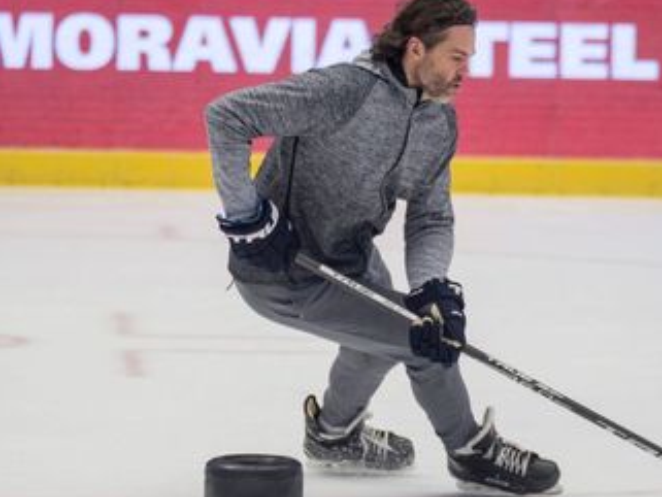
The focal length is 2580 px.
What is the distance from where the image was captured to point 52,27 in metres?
14.5

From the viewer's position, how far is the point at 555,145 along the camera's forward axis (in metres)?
14.6

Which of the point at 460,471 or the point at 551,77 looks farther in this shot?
the point at 551,77

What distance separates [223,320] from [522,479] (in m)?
3.29

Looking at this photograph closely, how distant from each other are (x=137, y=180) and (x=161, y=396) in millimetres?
7859

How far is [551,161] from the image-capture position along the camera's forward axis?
14.6 m

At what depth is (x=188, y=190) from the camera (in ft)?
47.6

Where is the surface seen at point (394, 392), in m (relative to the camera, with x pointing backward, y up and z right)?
(-6.91, -0.39, 0.17)

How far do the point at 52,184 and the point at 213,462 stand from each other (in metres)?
9.83

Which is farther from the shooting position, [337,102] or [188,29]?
[188,29]

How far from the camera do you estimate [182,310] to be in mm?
8742

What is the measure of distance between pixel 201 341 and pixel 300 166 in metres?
2.69

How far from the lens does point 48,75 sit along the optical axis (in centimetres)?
1443

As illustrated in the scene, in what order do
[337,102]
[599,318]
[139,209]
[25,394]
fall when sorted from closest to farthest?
[337,102] < [25,394] < [599,318] < [139,209]

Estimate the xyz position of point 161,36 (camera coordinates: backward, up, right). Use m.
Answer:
(-14.50, 1.19, -0.95)

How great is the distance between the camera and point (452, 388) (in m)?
5.32

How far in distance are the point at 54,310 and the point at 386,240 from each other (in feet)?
11.7

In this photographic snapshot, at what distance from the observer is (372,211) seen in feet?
17.4

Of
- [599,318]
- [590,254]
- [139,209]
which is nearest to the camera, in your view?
[599,318]

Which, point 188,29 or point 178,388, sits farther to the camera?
point 188,29

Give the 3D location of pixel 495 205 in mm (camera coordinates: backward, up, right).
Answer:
(-13951, 234, 893)

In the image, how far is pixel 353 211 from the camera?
17.3 ft

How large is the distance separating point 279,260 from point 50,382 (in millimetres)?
1972
